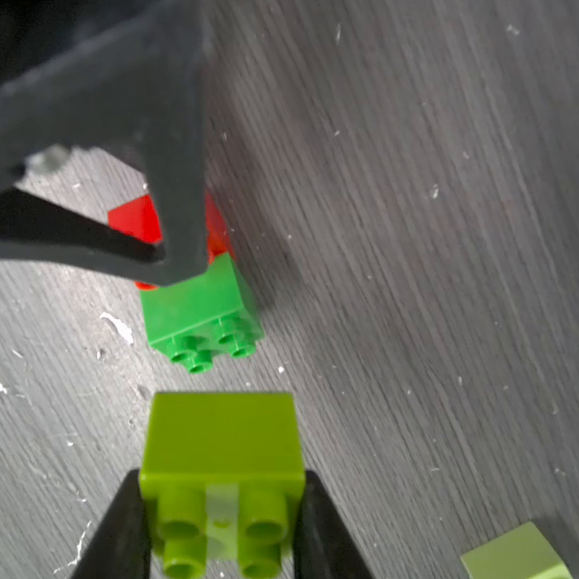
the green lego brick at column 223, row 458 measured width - 3.1 centimeters
